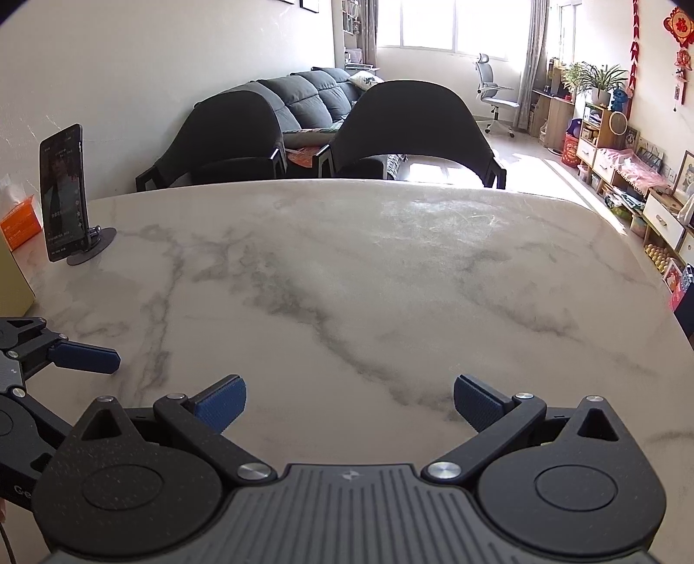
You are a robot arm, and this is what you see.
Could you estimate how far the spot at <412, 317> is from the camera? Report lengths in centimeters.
22.9 cm
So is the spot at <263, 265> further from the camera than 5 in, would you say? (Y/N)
Y
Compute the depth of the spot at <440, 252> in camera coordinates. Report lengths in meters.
0.285 m
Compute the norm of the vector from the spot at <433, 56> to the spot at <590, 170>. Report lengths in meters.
2.777 m
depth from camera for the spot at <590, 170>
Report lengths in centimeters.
230.8 cm
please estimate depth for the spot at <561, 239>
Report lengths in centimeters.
30.0 cm
